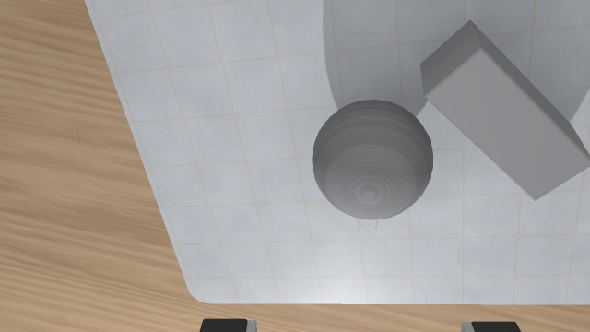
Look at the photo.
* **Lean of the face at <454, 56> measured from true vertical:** 0 degrees
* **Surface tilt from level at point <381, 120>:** 70 degrees
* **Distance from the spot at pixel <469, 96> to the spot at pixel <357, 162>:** 2 inches
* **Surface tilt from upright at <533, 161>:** 90 degrees
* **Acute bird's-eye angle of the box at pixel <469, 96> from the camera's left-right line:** 41 degrees
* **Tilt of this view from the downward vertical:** 34 degrees
